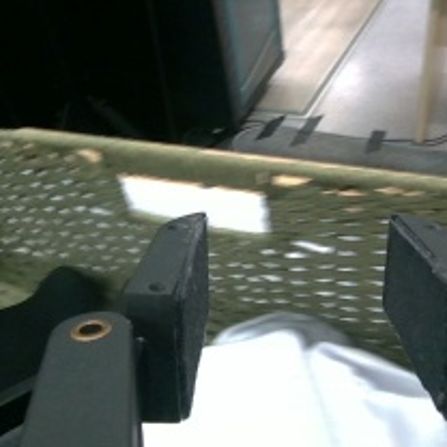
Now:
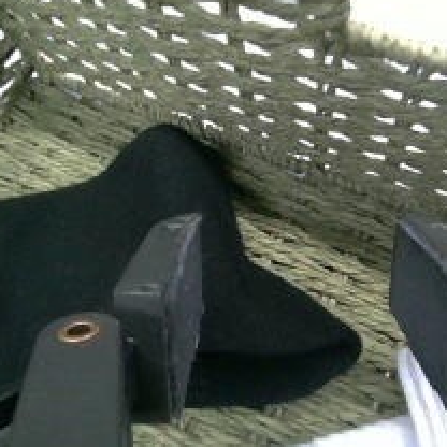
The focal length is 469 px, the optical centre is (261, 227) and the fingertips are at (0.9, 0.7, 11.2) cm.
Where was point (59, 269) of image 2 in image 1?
[4, 350]
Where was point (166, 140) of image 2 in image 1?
[64, 274]
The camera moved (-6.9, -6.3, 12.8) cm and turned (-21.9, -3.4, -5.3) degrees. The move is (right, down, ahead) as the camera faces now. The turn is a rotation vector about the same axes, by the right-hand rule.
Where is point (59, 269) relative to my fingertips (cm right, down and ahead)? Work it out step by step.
Same point in image 1: (4, 350)
Lens distortion: small
Corrected for the turn = (4, 350) rotated by (21.9, 3.4, 5.3) degrees = (41, 145)
Parallax in y = 145 − 269 = -124 px
Pixels from centre = 145 − 227 = -82 px
Depth = (focal length × move down − pixels from centre × move ahead) ÷ parallax = (469 × (-6.3) − (-82) × 12.8) ÷ (-124) = (-2954.7 − (-1049.6)) ÷ (-124) = -1905.1 ÷ (-124) = 15.4 cm
Right of the camera = (x − centre x) × depth ÷ focal length = (59 − 261) × 15.4 ÷ 469 = -6.6 cm
Down from the camera = (y − centre y) × depth ÷ focal length = (269 − 227) × 15.4 ÷ 469 = 1.4 cm
From the fingertips = (right, down, depth) − fingertips = (-6.6, 1.4, 15.4) − (0.9, 0.7, 11.2) = (-7.5, 0.7, 4.2) cm
If I closed now, would that point be between the fingertips? no
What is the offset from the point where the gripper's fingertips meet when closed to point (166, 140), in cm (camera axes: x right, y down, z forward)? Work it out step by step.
Same point in image 1: (64, 274)
Lens distortion: small
Corrected for the turn = (64, 274) rotated by (21.9, 3.4, 5.3) degrees = (94, 74)
Parallax in x = 94 − 166 = -72 px
Pixels from centre = 94 − 261 = -167 px
Depth = (focal length × move right − pixels from centre × move ahead) ÷ parallax = (469 × (-6.9) − (-167) × 12.8) ÷ (-72) = (-3236.1 − (-2137.6)) ÷ (-72) = -1098.5 ÷ (-72) = 15.3 cm
Right of the camera = (x − centre x) × depth ÷ focal length = (166 − 261) × 15.3 ÷ 469 = -3.1 cm
Down from the camera = (y − centre y) × depth ÷ focal length = (140 − 227) × 15.3 ÷ 469 = -2.8 cm
From the fingertips = (right, down, depth) − fingertips = (-3.1, -2.8, 15.3) − (0.9, 0.7, 11.2) = (-4.0, -3.5, 4.1) cm
If I closed now, would that point be between the fingertips? no
